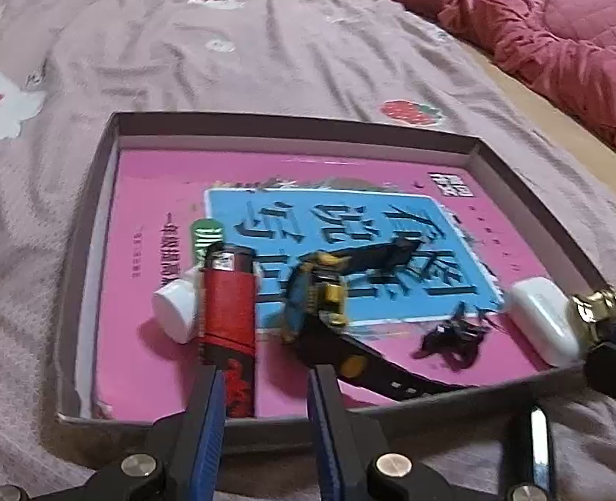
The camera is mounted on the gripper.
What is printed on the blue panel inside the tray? Large dark Chinese characters are printed on it.
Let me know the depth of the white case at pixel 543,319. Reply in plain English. The white case at pixel 543,319 sits about 0.224 m away.
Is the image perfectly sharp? No, it looks somewhat soft and grainy.
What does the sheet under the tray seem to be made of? It seems to be made of soft fabric.
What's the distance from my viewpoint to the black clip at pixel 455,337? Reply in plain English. Maybe 0.211 m.
